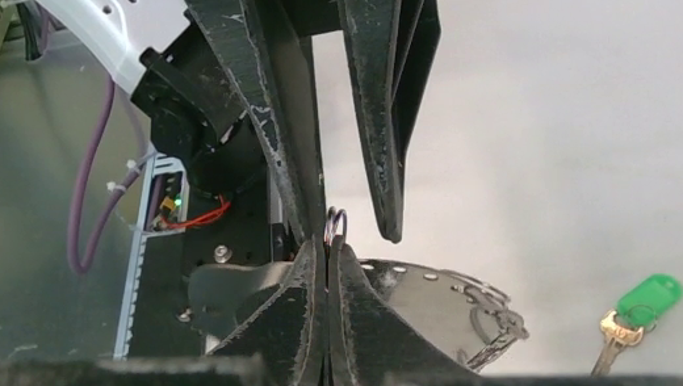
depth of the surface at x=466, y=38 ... 0.57 meters
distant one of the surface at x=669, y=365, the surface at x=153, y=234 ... The surface at x=153, y=234
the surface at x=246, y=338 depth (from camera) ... 0.08 meters
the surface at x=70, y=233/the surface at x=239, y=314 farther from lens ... The surface at x=70, y=233
